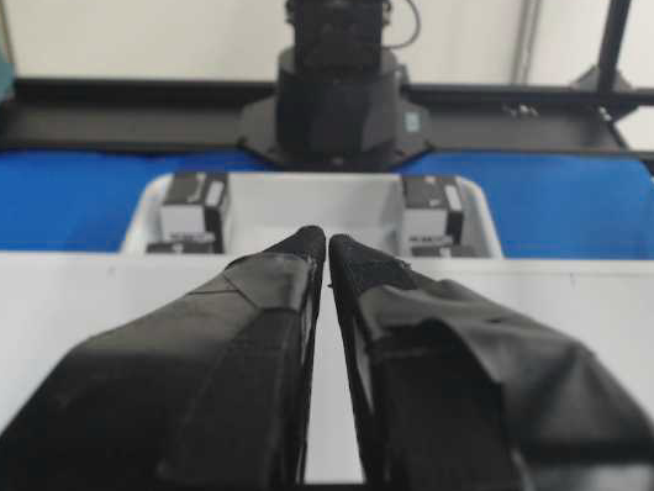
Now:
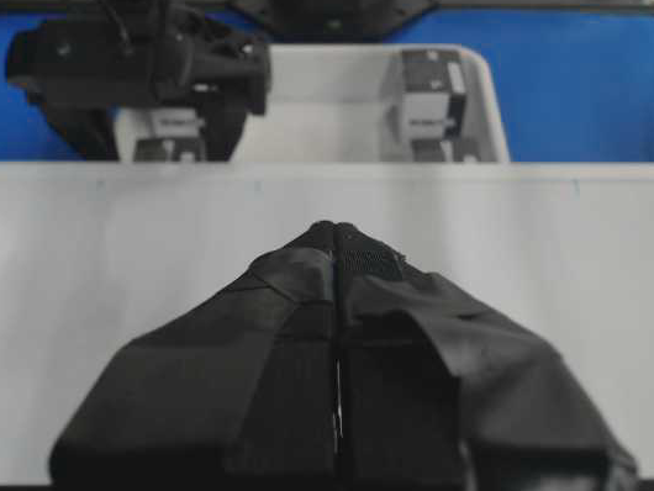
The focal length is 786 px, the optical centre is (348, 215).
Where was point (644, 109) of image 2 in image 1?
[634, 234]
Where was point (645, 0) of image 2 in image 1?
[629, 149]
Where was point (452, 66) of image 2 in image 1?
[449, 188]
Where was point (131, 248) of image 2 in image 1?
hidden
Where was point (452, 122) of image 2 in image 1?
[450, 239]
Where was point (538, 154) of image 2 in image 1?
hidden
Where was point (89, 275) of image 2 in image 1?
hidden
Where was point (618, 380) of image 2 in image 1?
hidden
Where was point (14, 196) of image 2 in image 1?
[25, 280]
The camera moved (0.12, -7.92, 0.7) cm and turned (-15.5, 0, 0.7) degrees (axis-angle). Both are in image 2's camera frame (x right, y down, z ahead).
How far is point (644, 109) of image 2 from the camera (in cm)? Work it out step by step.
Match in image 1: (634, 234)
Lens distortion: small
Without the rotation = (634, 234) rotated by (15.5, 0, -0.7) degrees = (642, 14)
Disparity in y = 14 - 109 = -95 px
Pixels from centre = 14 - 215 = -201 px
Depth = (focal length * move down - pixels from centre * move ahead) / disparity = (786 * (-7.92) - (-201) * 0.7) / (-95) = (-6225.12 - (-140.7)) / (-95) = -6084.42 / (-95) = 64.0 cm
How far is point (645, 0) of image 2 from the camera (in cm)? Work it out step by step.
Match in image 1: (629, 149)
Lens distortion: small
Without the rotation = (629, 149) rotated by (15.5, 0, -0.7) degrees = (645, -80)
Disparity in y = -80 - 0 = -80 px
Pixels from centre = -80 - 215 = -295 px
Depth = (focal length * move down - pixels from centre * move ahead) / disparity = (786 * (-7.92) - (-295) * 0.7) / (-80) = (-6225.12 - (-206.5)) / (-80) = -6018.62 / (-80) = 75.2 cm
